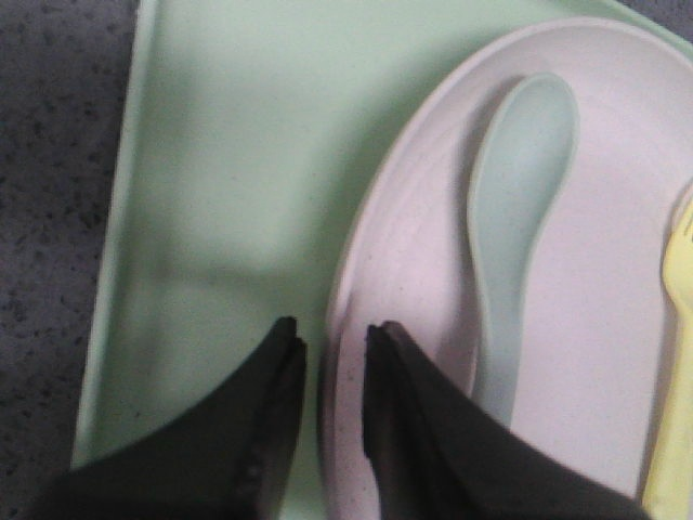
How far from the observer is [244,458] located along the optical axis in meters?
0.065

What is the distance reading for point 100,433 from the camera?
117 mm

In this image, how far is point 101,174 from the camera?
0.407 ft

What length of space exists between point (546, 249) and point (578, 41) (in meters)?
0.069

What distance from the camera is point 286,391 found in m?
0.101

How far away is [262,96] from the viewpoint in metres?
0.143

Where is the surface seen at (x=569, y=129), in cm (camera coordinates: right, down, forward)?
(7.5, -3.6, 18.1)

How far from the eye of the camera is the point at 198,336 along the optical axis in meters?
0.131

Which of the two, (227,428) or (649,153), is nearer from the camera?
(227,428)

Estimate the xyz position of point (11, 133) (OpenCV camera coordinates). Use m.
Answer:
(-0.073, -0.022, 0.116)

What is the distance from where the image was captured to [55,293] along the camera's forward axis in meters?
0.118

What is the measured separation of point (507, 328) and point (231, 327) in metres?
0.089

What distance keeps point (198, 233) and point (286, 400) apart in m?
0.051

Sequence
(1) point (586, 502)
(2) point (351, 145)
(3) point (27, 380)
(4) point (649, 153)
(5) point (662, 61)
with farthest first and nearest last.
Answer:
(4) point (649, 153), (5) point (662, 61), (2) point (351, 145), (3) point (27, 380), (1) point (586, 502)

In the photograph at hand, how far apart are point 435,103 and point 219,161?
6.0 centimetres

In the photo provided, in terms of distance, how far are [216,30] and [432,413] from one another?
4.27 inches

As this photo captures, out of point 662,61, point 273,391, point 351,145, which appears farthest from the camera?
point 662,61

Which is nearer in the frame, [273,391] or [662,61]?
[273,391]

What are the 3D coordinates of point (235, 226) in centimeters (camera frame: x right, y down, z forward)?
(-2.9, -0.2, 13.7)

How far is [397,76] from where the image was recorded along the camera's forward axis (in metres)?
0.164

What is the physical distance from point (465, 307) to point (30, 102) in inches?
5.05

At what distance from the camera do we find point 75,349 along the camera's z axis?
0.119 meters
